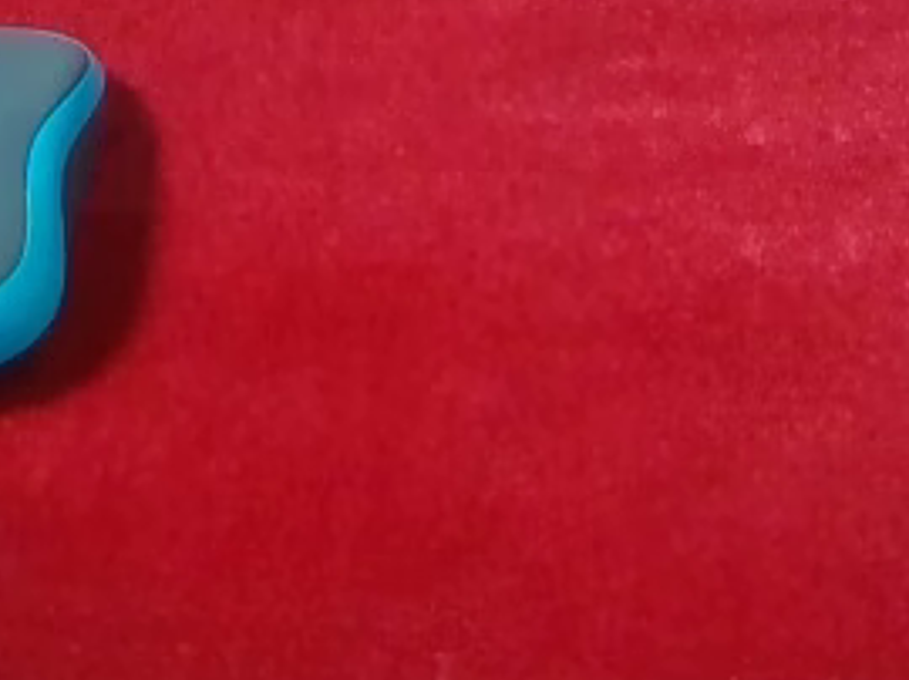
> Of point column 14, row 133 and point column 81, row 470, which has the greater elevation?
It's point column 14, row 133.
